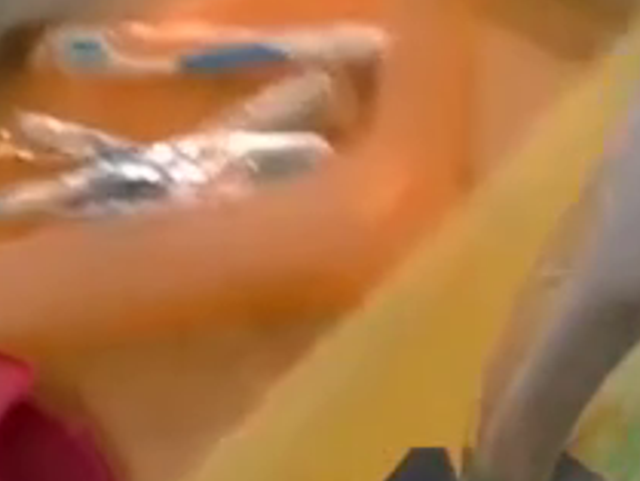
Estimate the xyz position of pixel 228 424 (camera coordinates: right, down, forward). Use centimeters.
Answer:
(-2.8, 5.7, 30.6)

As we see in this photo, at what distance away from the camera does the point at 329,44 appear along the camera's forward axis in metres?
0.36

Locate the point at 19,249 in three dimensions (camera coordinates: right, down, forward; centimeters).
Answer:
(-9.2, 0.3, 31.7)

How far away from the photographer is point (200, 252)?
303mm

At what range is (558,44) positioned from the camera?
0.33m

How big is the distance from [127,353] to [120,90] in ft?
0.42

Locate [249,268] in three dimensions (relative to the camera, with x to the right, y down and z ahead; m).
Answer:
(-0.020, 0.009, 0.303)

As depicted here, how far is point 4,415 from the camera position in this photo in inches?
12.41

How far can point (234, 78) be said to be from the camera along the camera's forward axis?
39.0 cm

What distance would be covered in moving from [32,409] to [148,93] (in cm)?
14.6

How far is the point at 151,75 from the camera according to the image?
0.42 meters

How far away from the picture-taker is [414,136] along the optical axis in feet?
0.89

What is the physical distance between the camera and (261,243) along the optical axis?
0.29 meters

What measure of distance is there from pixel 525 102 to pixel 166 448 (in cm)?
15.9

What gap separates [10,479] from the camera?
31.0 cm

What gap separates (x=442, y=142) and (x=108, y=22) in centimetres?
20.6
